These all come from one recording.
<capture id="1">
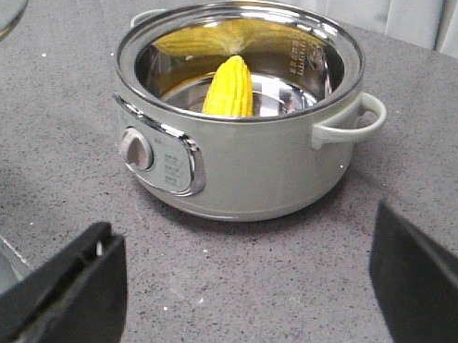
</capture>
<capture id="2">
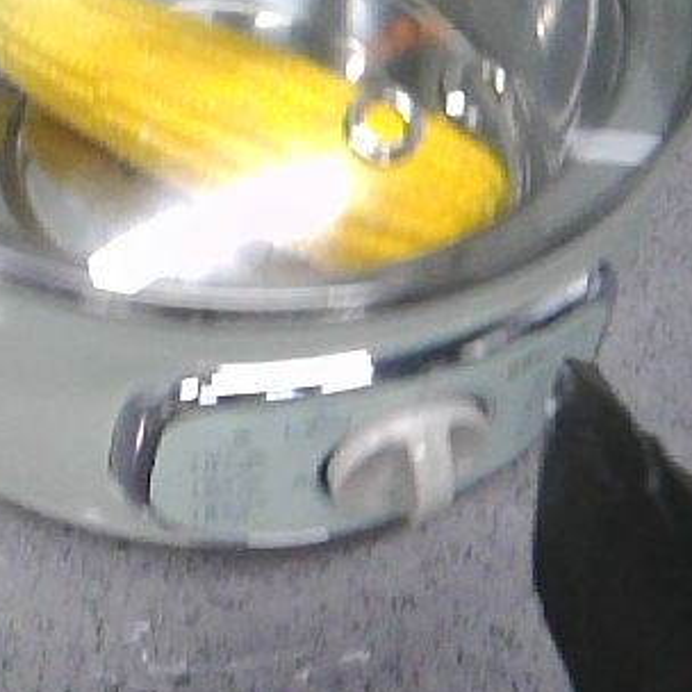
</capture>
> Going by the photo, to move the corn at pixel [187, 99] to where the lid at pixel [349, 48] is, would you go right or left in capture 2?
right
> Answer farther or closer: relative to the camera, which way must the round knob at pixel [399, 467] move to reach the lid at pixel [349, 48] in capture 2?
farther
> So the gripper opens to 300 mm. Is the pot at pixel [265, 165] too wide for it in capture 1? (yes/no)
no
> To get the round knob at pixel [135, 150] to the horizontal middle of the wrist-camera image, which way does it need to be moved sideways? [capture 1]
right
